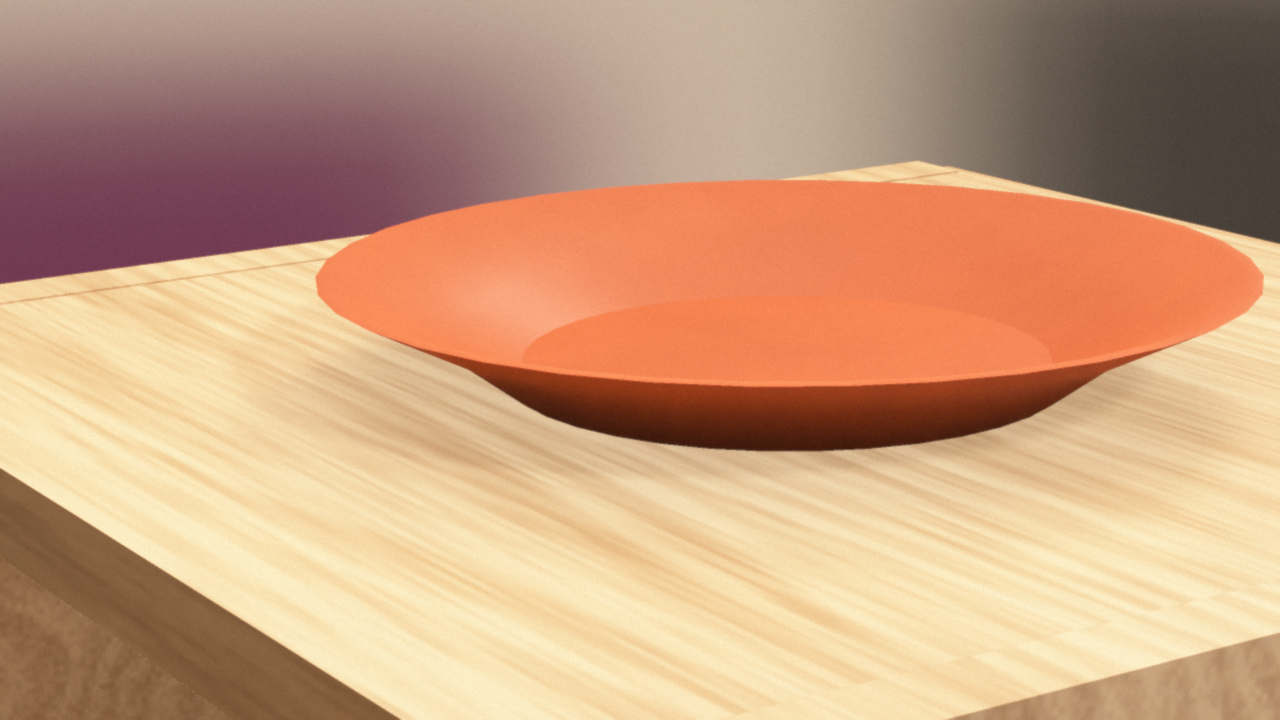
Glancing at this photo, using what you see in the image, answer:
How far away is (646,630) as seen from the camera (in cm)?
43.3

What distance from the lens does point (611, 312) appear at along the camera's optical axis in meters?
0.611

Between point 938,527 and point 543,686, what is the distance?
94mm

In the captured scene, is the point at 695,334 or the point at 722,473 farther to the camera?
the point at 695,334

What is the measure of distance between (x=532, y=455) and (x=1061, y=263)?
0.466 feet

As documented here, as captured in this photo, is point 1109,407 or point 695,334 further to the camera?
point 695,334

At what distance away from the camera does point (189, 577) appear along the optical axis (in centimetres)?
45.9

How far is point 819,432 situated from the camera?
515 mm

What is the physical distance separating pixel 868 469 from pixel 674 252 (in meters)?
0.133

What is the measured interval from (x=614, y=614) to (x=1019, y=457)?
10.7 centimetres

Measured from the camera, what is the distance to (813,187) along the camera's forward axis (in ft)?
2.142

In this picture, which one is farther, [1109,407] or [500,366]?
[1109,407]

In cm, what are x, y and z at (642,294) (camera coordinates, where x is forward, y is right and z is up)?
(62.0, 0.1, 1.4)

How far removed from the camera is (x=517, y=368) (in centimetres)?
49.9

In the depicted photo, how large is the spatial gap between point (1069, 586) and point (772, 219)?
208mm

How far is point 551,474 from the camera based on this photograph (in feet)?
1.677

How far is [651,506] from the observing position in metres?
0.492

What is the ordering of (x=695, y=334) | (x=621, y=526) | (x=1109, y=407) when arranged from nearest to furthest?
(x=621, y=526) < (x=1109, y=407) < (x=695, y=334)

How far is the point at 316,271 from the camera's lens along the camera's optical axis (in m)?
0.671

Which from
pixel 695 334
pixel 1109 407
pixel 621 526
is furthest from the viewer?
pixel 695 334

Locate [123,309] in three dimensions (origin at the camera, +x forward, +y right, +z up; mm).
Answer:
(636, -111, 11)

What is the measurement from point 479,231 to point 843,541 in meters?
0.172

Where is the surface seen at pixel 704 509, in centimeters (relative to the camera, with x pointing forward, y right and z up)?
(49.0, 1.1, -2.5)
